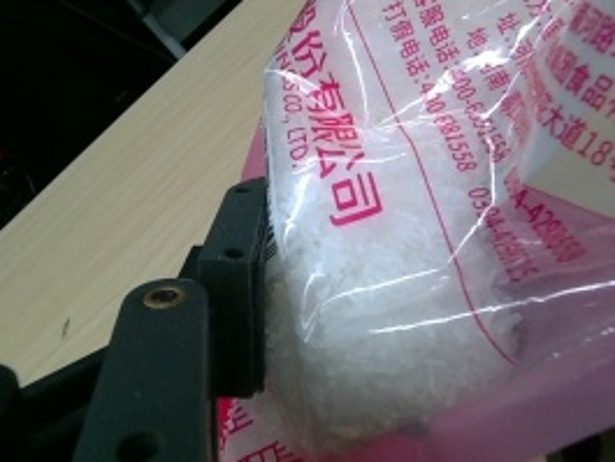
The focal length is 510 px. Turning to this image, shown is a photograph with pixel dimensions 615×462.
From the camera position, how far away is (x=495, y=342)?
66 millimetres

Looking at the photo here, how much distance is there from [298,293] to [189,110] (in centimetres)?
37.3

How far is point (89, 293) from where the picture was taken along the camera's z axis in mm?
344

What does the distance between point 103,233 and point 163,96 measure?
0.505ft

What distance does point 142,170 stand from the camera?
0.404 meters

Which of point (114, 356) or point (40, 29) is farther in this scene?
point (40, 29)

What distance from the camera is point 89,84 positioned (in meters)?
1.514

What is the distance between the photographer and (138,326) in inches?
2.67

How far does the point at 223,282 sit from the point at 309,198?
2.0 centimetres

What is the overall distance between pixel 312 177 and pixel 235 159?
10.19 inches

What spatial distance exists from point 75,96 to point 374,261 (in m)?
1.646

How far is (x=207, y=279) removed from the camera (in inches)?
3.24

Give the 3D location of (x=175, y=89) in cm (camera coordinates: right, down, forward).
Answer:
(-12.1, -13.0, 46.3)

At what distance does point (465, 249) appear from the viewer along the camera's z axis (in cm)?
7.6

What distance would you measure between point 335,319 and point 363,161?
2.9 centimetres

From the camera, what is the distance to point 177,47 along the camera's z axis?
1.492 meters

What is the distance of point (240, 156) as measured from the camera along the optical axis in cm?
33.9

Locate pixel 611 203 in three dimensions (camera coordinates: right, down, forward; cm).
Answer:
(4.1, -0.4, 6.6)

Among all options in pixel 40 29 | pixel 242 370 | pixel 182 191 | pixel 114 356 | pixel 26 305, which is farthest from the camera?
pixel 40 29

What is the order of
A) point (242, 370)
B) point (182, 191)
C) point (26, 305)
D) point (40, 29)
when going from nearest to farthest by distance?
point (242, 370), point (182, 191), point (26, 305), point (40, 29)

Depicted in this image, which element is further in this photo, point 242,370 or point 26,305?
point 26,305

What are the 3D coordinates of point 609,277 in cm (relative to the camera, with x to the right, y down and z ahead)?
(3.7, 0.6, 6.1)

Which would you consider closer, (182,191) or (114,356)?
(114,356)
